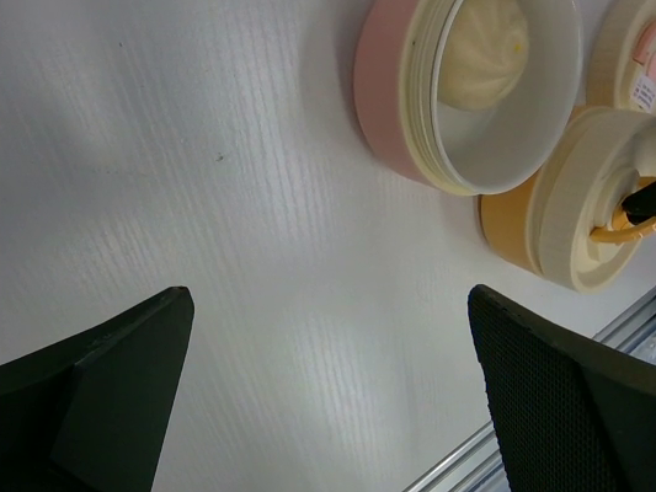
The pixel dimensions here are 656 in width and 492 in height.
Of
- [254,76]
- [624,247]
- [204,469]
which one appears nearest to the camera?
[254,76]

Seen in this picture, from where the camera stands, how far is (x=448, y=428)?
0.392 metres

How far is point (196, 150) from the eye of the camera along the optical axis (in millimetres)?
204

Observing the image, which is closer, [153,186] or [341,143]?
[153,186]

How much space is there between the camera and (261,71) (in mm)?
209

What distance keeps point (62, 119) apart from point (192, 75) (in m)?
0.052

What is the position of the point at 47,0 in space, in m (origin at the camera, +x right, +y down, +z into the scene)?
(-0.095, -0.083, 0.159)

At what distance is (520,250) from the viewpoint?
0.313 m

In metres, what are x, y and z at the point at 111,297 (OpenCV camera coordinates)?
(-0.093, 0.022, 0.204)

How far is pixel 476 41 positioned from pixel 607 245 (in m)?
0.172

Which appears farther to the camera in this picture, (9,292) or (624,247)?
(624,247)

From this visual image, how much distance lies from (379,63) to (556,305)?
0.313 metres

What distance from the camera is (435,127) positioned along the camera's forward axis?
201 millimetres

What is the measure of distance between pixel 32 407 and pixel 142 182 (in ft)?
0.449

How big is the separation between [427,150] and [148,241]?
0.128 meters

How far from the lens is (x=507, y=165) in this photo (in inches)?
10.00

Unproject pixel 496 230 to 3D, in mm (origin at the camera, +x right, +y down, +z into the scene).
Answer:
(113, -10, 322)

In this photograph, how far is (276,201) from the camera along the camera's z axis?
234 mm

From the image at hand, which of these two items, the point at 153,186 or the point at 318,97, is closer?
the point at 153,186

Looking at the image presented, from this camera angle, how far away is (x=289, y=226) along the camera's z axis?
244 mm

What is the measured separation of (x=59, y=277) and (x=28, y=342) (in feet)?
0.096

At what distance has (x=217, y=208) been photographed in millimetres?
218

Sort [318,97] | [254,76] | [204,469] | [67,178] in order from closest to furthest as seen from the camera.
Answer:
[67,178] → [254,76] → [318,97] → [204,469]
